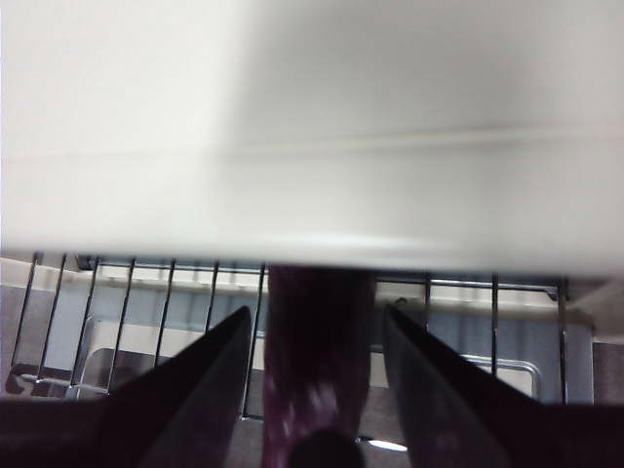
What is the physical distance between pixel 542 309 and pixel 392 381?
90mm

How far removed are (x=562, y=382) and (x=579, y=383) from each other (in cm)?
1.7

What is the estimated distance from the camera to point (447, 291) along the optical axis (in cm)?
18.8

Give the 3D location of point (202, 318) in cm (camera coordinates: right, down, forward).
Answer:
(-6.1, 4.5, 23.0)

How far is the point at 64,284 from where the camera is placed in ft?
0.867

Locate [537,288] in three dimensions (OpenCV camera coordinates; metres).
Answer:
(0.087, 0.022, 0.176)

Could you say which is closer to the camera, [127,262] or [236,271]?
[236,271]

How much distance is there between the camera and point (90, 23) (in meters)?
0.066

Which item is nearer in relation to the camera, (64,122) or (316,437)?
(64,122)

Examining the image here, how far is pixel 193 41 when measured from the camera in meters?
0.062

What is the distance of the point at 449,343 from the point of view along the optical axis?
18.5cm

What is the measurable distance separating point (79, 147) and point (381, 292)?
152mm

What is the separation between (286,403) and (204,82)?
9.7cm

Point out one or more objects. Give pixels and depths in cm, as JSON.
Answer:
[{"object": "eggplant", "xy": [317, 370], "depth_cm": 12.8}]

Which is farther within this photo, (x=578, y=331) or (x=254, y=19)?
(x=578, y=331)

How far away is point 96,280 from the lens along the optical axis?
256 millimetres

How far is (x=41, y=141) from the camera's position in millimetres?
64

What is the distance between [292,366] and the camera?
12.9 centimetres
